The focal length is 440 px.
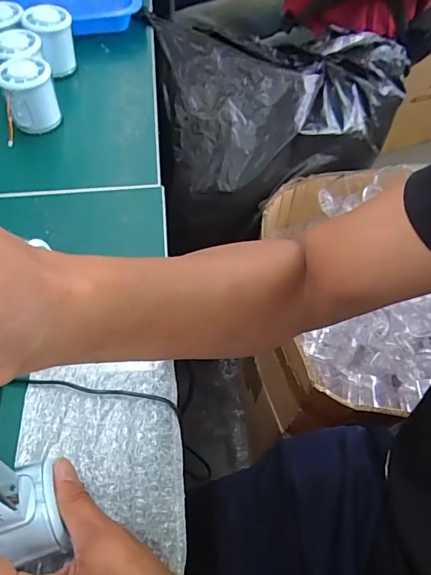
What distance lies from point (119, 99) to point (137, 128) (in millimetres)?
53

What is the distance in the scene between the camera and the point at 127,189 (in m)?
0.477

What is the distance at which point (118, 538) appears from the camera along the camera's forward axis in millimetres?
221

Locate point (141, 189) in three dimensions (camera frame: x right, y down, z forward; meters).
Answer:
(-0.079, -0.100, 0.479)

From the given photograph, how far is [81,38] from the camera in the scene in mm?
645

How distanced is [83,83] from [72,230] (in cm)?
25.2

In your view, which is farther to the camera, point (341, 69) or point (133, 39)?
point (341, 69)

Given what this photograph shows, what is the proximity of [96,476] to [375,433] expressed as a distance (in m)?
0.306

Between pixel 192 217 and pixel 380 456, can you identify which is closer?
pixel 380 456

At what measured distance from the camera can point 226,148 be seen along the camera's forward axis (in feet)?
2.359

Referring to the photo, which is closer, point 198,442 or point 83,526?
point 83,526

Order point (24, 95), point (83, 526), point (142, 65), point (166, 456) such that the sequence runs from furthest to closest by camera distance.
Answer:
point (142, 65) → point (24, 95) → point (166, 456) → point (83, 526)

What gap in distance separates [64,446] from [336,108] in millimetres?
735

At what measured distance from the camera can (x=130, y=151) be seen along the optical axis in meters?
0.524

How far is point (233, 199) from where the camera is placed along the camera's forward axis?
2.483ft

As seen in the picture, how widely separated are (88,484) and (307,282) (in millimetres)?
211

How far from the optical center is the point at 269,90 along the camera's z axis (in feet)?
2.387

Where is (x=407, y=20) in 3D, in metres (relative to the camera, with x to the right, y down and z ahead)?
(0.386, -0.533, 0.993)

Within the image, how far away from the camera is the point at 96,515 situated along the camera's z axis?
0.234 metres

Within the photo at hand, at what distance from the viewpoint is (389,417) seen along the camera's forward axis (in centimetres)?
55.4

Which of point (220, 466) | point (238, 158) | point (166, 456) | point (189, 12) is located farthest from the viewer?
point (189, 12)

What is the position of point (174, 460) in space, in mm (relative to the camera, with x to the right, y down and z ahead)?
(-30, 126, 308)

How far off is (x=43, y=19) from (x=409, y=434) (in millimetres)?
594
